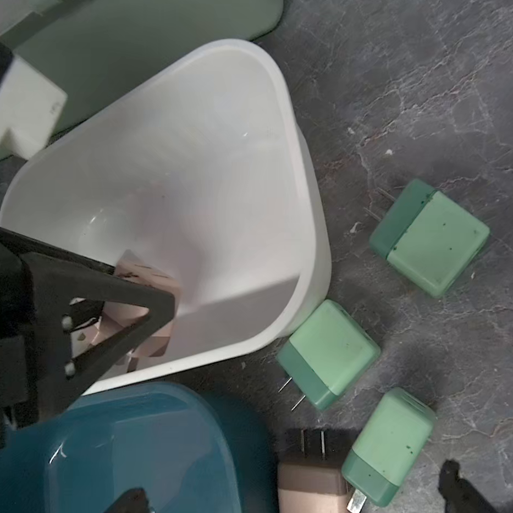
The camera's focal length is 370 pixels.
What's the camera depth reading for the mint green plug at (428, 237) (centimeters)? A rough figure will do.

19

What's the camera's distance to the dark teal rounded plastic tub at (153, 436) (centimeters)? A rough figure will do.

28

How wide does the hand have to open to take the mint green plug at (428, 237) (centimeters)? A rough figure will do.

5

